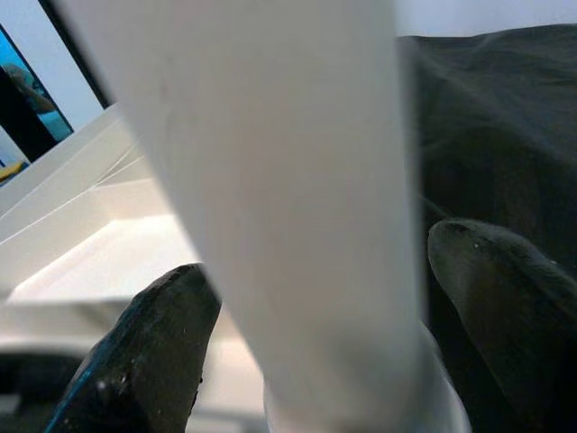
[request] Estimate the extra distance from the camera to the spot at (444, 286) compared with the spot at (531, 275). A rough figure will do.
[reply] Approx. 1 in
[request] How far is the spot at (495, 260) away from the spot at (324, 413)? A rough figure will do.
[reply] Approx. 2 in
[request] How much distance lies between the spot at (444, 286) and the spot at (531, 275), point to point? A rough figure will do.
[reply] Approx. 1 in
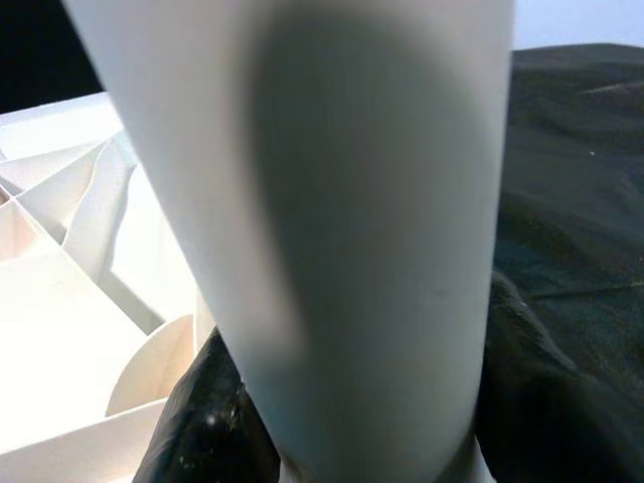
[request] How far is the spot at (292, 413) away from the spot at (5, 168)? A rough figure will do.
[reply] Approx. 10 in
